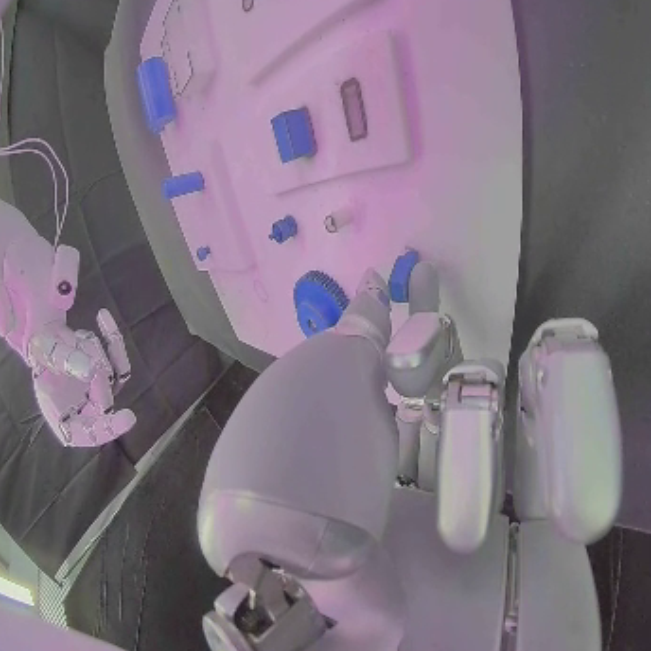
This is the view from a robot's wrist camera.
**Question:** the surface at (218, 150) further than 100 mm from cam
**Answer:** yep

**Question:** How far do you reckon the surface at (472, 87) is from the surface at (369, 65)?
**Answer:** around 47 mm

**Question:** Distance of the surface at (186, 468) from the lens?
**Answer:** around 842 mm

